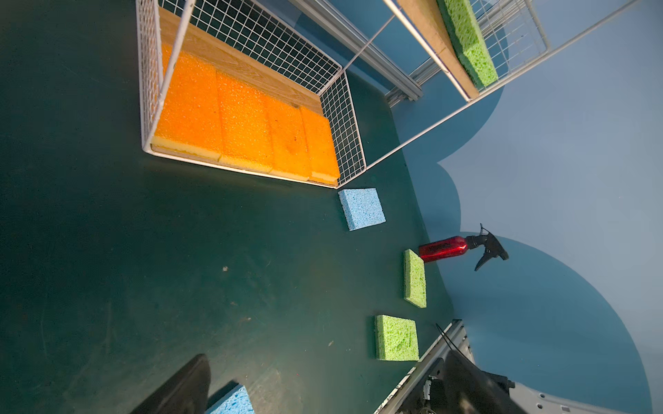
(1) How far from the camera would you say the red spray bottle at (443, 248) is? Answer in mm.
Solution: 604 mm
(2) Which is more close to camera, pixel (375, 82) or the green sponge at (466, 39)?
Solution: the green sponge at (466, 39)
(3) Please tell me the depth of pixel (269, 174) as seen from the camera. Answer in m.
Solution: 0.338 m
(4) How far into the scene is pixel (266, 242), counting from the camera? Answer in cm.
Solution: 32.1 cm
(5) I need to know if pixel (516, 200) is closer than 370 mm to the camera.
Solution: no
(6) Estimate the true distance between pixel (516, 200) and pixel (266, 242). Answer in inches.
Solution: 26.2 in
